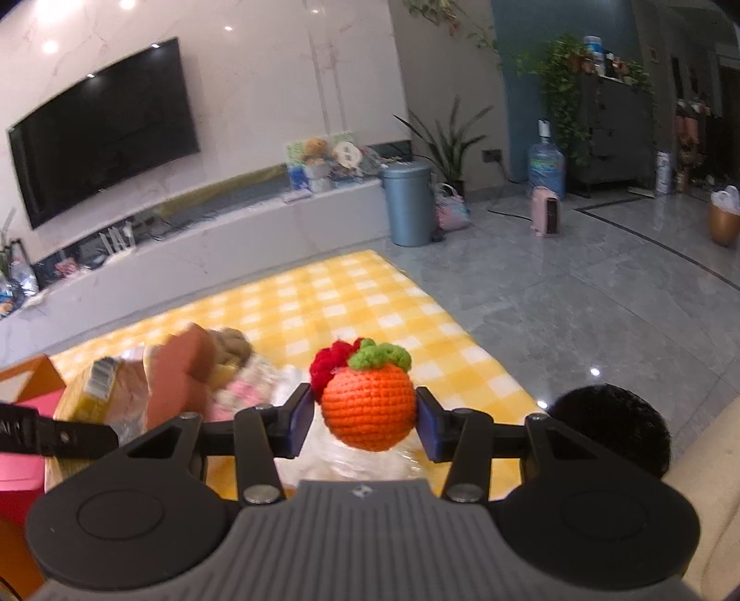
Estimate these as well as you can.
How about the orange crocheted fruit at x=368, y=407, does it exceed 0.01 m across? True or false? true
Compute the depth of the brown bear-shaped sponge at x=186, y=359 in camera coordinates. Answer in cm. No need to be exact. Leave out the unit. 27
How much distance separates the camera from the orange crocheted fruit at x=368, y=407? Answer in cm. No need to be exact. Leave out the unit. 11
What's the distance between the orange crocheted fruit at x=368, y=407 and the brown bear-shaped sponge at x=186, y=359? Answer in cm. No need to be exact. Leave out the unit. 22
